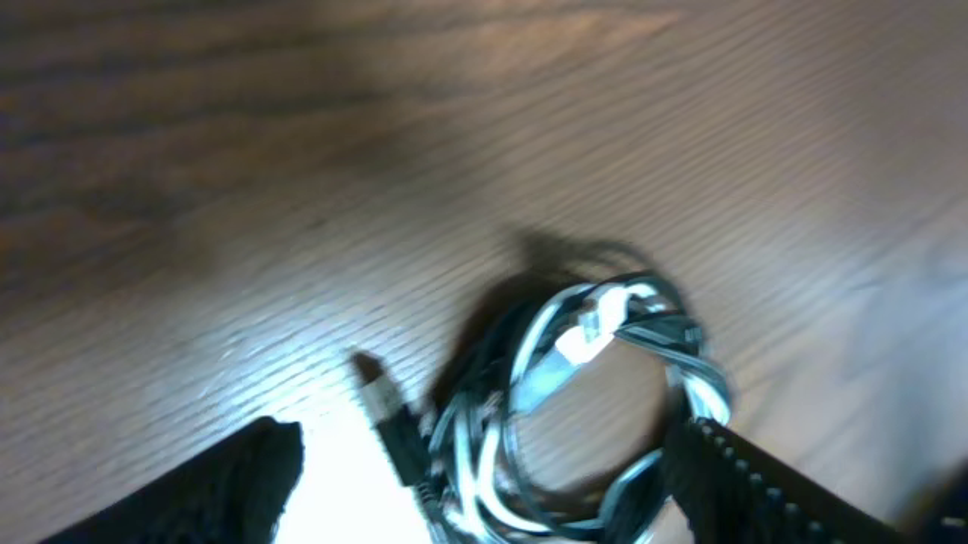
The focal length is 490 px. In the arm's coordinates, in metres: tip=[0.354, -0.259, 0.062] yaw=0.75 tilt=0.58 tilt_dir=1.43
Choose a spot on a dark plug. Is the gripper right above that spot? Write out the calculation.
Dark plug: at (384, 411)
Going straight down, the gripper lands at: (385, 357)
Error right in the image ≈ 0.000 m
Error up in the image ≈ -0.018 m
Image right, in the arm's axes = (cos(yaw), sin(yaw)) = (cos(0.75), sin(0.75)) = (0.732, 0.682)
Image up, in the arm's axes = (-sin(yaw), cos(yaw)) = (-0.682, 0.732)
Move = error right × image right + error up × image up = 0.000 × (0.732, 0.682) + (-0.018) × (-0.682, 0.732) = (0.012, -0.013) m
New position = tip + move = (0.354, -0.259) + (0.012, -0.013) = (0.366, -0.272) m
Distance to move = √(0.012² + (-0.013)²) = 0.018 m
Lined up (within 0.02 m)? 0.018 < 0.02, so yes
